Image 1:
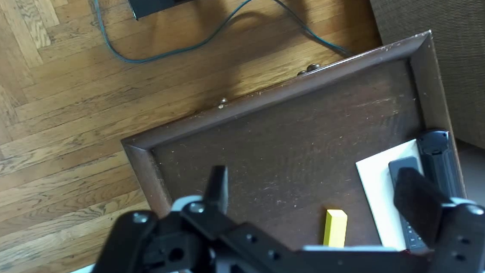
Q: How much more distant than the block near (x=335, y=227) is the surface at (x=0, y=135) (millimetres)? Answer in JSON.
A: {"result_mm": 612}
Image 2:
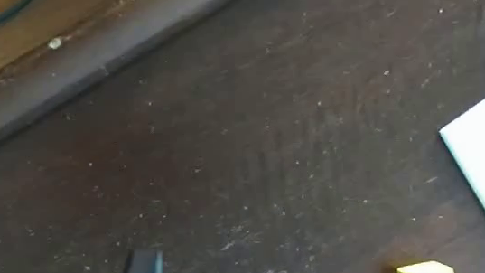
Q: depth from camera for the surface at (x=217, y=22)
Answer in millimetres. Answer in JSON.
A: {"result_mm": 416}
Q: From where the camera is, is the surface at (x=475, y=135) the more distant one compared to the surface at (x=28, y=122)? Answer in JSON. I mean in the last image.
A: {"result": true}
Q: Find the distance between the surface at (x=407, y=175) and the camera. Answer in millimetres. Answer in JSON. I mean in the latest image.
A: {"result_mm": 441}
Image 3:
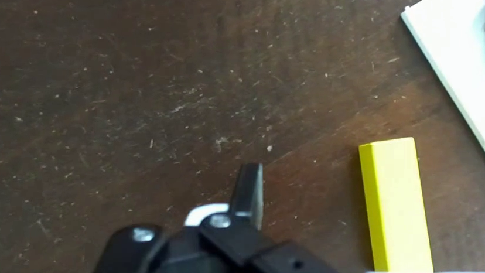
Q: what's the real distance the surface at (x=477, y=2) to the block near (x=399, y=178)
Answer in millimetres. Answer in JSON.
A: {"result_mm": 140}
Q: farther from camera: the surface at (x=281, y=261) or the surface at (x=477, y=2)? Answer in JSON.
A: {"result": "surface at (x=477, y=2)"}
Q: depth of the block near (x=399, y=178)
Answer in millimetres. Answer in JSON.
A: {"result_mm": 243}
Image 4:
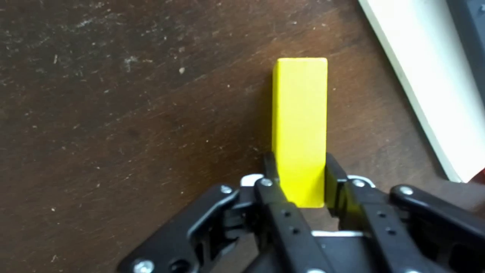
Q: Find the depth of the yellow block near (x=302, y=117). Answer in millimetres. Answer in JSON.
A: {"result_mm": 151}
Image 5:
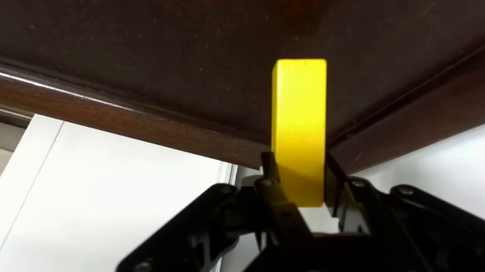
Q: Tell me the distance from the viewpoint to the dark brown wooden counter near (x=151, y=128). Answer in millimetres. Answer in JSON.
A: {"result_mm": 284}
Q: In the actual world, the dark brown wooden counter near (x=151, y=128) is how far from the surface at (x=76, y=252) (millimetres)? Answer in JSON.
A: {"result_mm": 1101}
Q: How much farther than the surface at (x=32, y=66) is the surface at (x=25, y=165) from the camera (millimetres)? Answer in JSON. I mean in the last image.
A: {"result_mm": 922}
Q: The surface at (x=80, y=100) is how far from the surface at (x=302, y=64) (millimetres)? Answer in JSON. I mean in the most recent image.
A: {"result_mm": 226}
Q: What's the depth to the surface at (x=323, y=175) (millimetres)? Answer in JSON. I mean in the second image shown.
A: {"result_mm": 430}
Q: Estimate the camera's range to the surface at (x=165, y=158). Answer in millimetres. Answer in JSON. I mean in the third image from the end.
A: {"result_mm": 265}
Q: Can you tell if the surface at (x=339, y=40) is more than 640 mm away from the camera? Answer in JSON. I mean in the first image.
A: {"result": true}
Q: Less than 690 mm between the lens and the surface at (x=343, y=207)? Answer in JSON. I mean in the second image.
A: {"result": true}
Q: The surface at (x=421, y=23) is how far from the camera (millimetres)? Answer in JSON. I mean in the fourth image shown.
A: {"result_mm": 183}
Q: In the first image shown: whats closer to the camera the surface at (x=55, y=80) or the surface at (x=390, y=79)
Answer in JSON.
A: {"result": "surface at (x=390, y=79)"}
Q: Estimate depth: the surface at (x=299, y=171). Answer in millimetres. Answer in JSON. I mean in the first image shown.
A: {"result_mm": 529}
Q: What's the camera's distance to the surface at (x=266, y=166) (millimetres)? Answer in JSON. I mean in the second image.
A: {"result_mm": 422}
